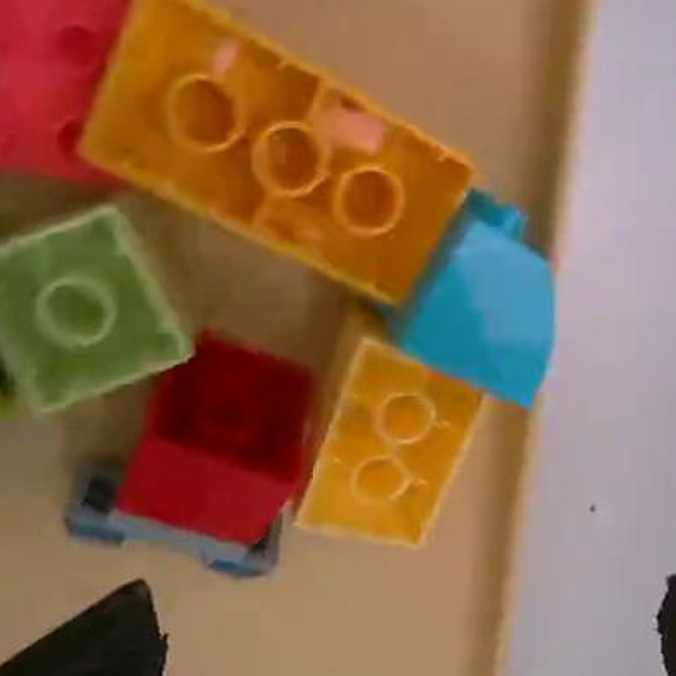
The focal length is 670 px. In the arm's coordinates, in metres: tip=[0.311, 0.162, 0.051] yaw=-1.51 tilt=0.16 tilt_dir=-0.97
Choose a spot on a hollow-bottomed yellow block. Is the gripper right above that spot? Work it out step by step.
Hollow-bottomed yellow block: pixel (210, 116)
Going straight down, the gripper lands at: (377, 429)
Offset right in the picture ≈ -0.028 m
Offset up in the picture ≈ 0.065 m
Picture right, in the arm's axes = (cos(yaw), sin(yaw)) = (cos(-1.51), sin(-1.51)) = (0.061, -0.998)
Picture up, in the arm's axes = (-sin(yaw), cos(yaw)) = (0.998, 0.061)
Move = offset right × picture right + offset up × picture up = -0.028 × (0.061, -0.998) + 0.065 × (0.998, 0.061) = (0.063, 0.032) m
Goal = tip + move = (0.311, 0.162) + (0.063, 0.032) = (0.374, 0.194) m
Length of the move = √(0.063² + 0.032²) = 0.071 m
Lined up (within 0.02 m)? 0.071 ≥ 0.02, so no
